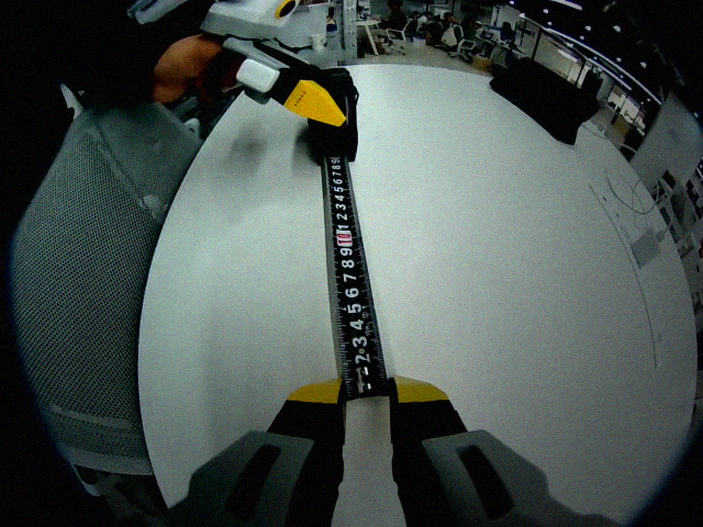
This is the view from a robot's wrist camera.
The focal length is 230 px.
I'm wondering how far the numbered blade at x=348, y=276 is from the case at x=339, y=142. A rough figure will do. 12 cm
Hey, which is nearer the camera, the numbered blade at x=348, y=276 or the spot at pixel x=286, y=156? the numbered blade at x=348, y=276
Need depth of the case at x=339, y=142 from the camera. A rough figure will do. 18 cm
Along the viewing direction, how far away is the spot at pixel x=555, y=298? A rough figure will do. 14 cm
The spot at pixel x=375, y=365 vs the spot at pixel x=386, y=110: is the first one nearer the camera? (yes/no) yes
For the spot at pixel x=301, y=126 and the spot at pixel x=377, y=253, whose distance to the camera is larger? the spot at pixel x=301, y=126
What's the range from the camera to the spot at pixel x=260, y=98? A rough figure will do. 15 cm
